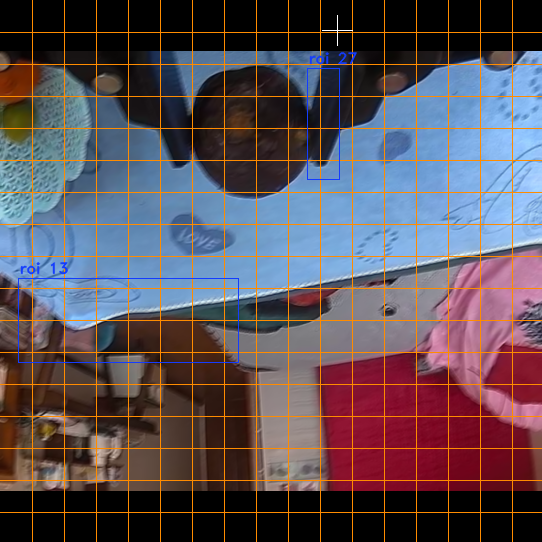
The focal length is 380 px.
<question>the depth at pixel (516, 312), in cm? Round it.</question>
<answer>Roughly 111 centimetres.</answer>
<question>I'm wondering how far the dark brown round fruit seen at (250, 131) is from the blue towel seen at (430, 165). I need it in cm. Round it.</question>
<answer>Approximately 28 centimetres.</answer>
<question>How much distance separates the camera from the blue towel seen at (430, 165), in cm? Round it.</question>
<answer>About 33 centimetres.</answer>
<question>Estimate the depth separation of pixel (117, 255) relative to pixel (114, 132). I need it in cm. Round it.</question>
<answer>14 centimetres farther.</answer>
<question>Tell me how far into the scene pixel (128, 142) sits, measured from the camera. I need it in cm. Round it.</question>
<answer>Looks like 28 centimetres.</answer>
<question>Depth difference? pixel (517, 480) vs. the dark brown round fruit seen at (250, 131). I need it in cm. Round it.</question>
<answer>228 centimetres more distance.</answer>
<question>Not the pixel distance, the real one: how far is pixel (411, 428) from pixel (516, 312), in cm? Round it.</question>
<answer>194 centimetres or so.</answer>
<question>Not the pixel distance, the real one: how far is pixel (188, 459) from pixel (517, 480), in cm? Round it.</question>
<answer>Close to 382 centimetres.</answer>
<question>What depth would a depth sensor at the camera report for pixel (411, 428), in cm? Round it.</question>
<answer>269 centimetres.</answer>
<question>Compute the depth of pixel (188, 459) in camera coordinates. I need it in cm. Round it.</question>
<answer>Pixel (188, 459) sits about 444 centimetres away.</answer>
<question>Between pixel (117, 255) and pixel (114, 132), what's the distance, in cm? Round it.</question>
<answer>About 18 centimetres, straight-line.</answer>
